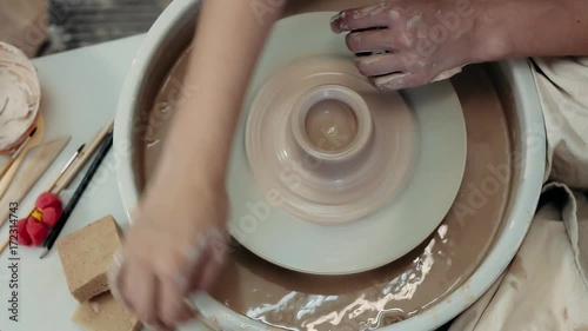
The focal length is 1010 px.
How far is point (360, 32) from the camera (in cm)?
115.4
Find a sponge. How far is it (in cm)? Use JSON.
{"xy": [89, 257], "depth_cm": 119.7}
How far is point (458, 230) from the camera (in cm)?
120.1
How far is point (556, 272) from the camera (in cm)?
112.5
